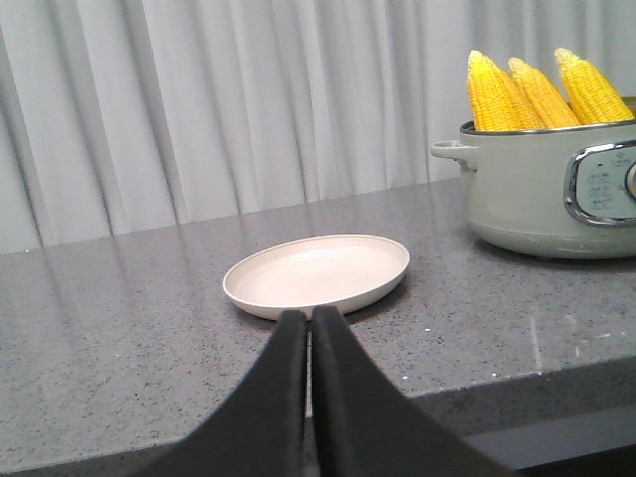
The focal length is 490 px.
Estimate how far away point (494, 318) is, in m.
0.412
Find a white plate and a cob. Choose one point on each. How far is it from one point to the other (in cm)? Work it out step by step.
White plate: pixel (348, 272), depth ≈ 54.2 cm
Cob: pixel (594, 99), depth ≈ 57.1 cm
Offset across the image ≈ 34.7 cm
Depth offset = 57.1 - 54.2 = 2.9 cm
Total distance = sqrt(offset across the image^2 + depth offset^2) = sqrt(34.7^2 + 2.9^2) = 34.8 cm
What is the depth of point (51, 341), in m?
0.513
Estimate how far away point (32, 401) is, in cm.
40.1
